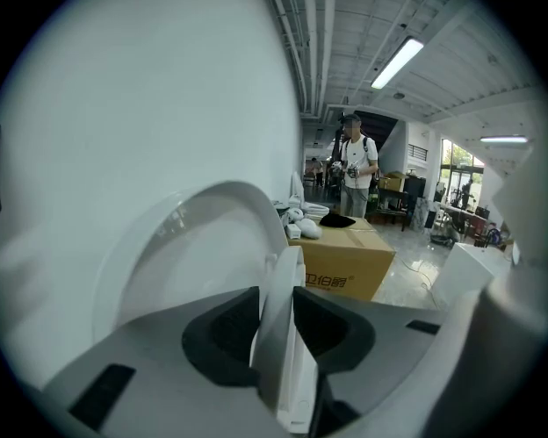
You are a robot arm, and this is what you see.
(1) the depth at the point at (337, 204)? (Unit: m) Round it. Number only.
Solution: 3.2
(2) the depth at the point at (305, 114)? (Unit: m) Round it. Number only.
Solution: 3.1
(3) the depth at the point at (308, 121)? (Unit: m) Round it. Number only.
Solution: 3.7
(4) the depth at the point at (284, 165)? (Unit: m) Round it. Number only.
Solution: 1.5
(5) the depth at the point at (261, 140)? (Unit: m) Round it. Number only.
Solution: 0.8
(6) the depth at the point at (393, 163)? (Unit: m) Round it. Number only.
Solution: 3.0
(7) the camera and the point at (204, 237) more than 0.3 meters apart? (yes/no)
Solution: no
